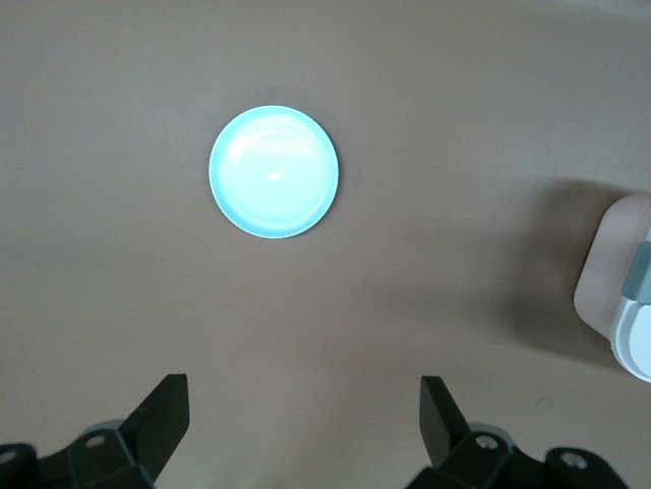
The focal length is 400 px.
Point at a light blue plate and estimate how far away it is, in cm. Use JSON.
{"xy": [275, 170], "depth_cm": 56.7}
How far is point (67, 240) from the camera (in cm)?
61.1
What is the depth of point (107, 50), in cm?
55.8
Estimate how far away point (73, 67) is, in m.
0.565
